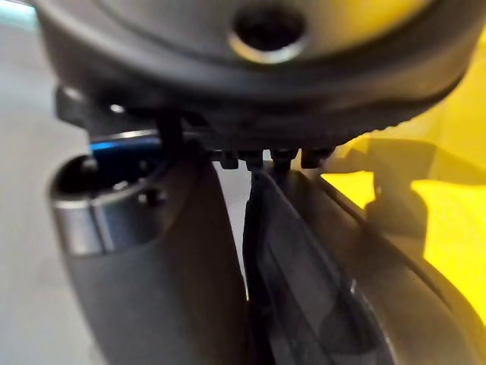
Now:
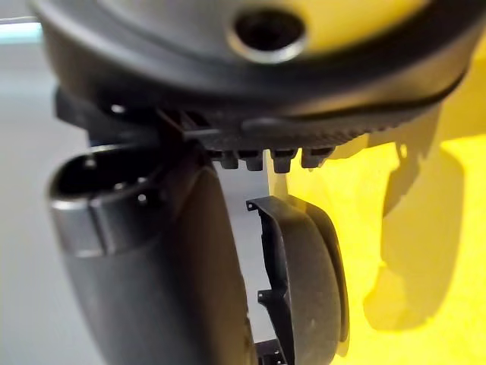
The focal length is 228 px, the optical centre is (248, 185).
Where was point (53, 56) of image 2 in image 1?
on the gripper
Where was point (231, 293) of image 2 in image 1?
on the gripper
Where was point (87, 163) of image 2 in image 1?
on the gripper
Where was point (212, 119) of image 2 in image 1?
on the gripper
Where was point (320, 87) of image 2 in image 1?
on the gripper
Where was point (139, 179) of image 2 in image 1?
on the gripper
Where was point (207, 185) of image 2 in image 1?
on the gripper
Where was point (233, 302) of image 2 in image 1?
on the gripper
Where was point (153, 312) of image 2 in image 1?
on the gripper
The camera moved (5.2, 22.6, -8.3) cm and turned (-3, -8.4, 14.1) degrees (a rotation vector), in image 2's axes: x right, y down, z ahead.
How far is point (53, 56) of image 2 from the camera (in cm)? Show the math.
Same point in image 1: it moves with the camera, so can't triangulate
Depth ≈ 4.7 cm
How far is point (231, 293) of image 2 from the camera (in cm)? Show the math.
Same point in image 1: it moves with the camera, so can't triangulate
Depth ≈ 7.5 cm
